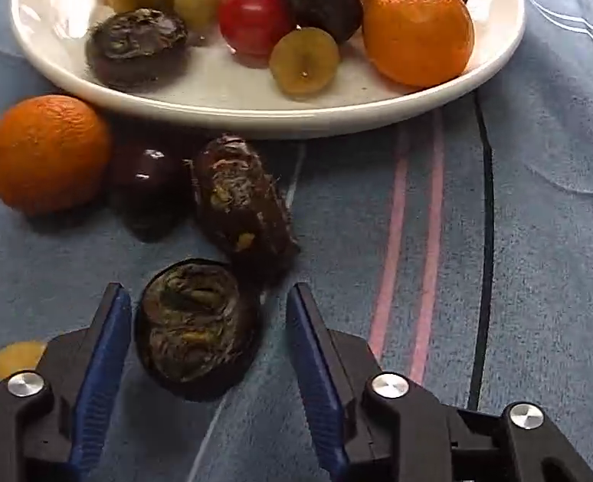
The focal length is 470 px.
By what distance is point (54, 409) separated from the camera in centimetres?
7.3

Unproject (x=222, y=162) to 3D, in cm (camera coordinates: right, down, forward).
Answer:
(-1.9, -2.1, 12.2)

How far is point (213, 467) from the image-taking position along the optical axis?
11.4 cm

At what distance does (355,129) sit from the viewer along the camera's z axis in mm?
146

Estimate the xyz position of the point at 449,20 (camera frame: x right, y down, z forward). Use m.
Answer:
(0.060, -0.079, 0.156)

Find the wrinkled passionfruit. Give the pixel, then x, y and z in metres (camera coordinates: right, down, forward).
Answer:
(196,338), at (-0.024, 0.025, 0.115)

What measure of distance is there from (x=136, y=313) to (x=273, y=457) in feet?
0.178

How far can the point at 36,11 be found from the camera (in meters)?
0.174

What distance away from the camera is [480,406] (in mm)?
128

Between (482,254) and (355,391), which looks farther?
(482,254)

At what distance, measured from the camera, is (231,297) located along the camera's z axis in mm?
121

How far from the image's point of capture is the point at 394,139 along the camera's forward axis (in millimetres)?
178

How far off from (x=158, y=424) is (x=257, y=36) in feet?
0.470

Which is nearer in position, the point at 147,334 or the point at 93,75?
the point at 147,334

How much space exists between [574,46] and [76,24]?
0.905 feet

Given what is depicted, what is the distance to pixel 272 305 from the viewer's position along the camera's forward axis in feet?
0.460

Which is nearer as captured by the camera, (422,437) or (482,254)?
(422,437)

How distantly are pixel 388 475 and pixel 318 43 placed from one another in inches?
5.73
